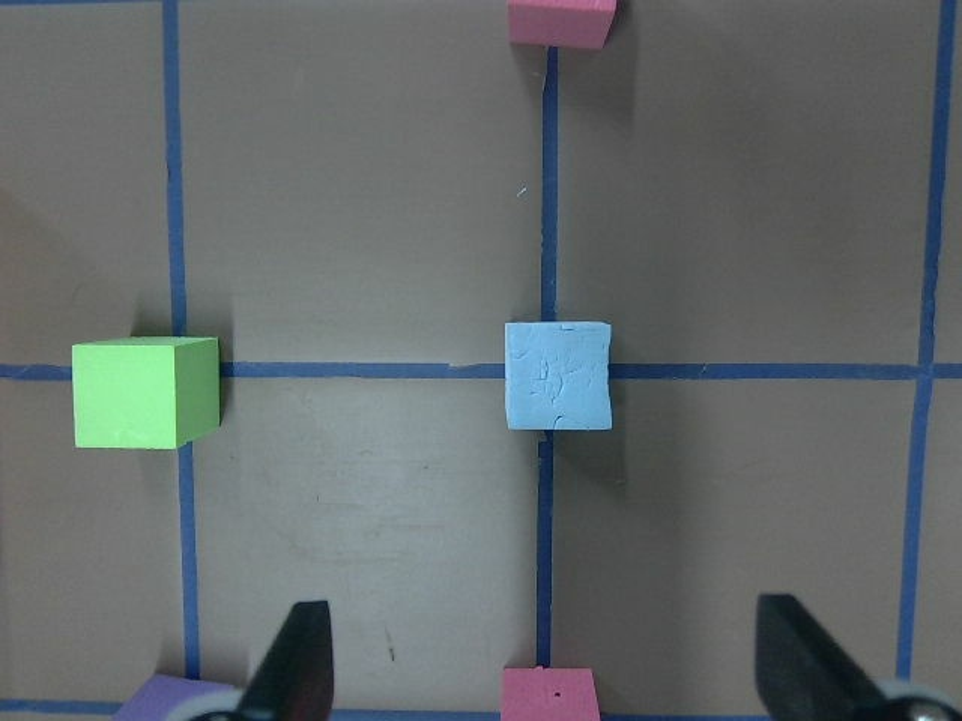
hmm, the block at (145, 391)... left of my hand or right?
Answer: Left.
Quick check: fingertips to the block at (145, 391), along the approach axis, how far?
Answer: About 10in.
